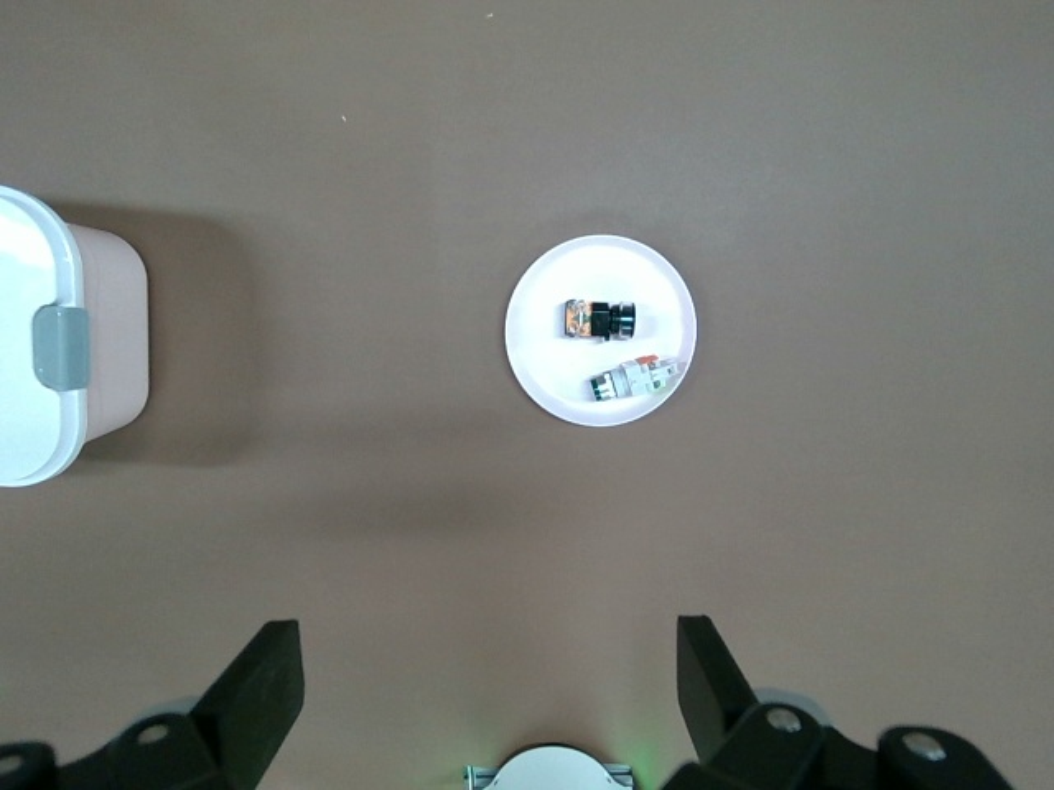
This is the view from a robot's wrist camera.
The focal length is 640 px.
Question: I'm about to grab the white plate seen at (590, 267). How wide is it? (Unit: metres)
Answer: About 0.184 metres.

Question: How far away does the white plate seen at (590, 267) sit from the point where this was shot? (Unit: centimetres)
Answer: About 61.9 centimetres.

